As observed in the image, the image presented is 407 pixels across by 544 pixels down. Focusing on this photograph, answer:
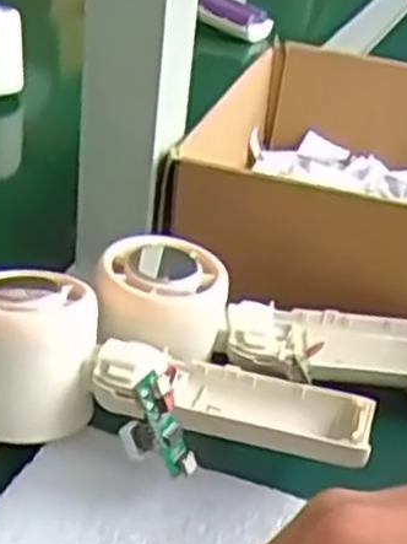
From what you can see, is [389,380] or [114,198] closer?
[389,380]

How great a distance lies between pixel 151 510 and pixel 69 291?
9.3 centimetres

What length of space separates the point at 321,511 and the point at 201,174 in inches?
10.21

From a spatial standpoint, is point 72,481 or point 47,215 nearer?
point 72,481

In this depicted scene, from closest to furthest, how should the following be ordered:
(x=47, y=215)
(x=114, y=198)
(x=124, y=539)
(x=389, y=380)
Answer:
(x=124, y=539) < (x=389, y=380) < (x=114, y=198) < (x=47, y=215)

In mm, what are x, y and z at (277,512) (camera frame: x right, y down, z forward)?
(27, 88, 338)

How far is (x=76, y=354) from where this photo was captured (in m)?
0.358

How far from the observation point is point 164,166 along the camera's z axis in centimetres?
45.9

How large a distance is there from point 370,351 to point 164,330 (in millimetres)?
112

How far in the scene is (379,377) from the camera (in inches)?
16.10

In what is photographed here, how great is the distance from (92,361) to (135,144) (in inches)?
5.36

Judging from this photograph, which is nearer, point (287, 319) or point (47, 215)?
point (287, 319)

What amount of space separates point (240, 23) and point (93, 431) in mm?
579

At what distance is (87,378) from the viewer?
360 mm

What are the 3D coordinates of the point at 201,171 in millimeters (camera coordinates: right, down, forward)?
(-1, -46, 447)

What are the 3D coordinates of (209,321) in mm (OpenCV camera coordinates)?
(2, 21, 398)

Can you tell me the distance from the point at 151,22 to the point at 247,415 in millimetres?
179

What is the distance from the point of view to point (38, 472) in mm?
342

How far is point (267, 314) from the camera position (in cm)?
43.0

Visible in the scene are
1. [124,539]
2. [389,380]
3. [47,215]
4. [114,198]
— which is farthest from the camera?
[47,215]

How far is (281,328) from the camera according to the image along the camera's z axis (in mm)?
430

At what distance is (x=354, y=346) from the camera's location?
0.442 metres

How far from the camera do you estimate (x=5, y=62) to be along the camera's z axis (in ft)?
2.245
